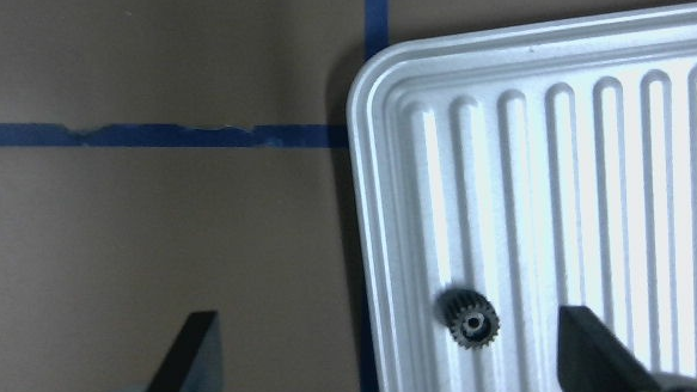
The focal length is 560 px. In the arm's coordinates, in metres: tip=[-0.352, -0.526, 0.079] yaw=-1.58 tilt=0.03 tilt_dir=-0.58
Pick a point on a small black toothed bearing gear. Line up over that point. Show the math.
Small black toothed bearing gear: pixel (470, 316)
Where the gripper would land: (370, 244)
Gap right in the picture ~ 0.042 m
Gap up in the picture ~ -0.033 m
Picture right, in the arm's axes = (cos(yaw), sin(yaw)) = (cos(-1.58), sin(-1.58)) = (-0.009, -1.000)
Picture up, in the arm's axes = (-sin(yaw), cos(yaw)) = (1.000, -0.009)
Move = gap right * picture right + gap up * picture up = 0.042 * (-0.009, -1.000) + (-0.033) * (1.000, -0.009) = (-0.033, -0.042) m
Target = tip + move = (-0.352, -0.526) + (-0.033, -0.042) = (-0.385, -0.568) m
Length of the move = sqrt((-0.033)**2 + (-0.042)**2) = 0.053 m
Lined up already (within 0.02 m)? 0.053 >= 0.02, so no
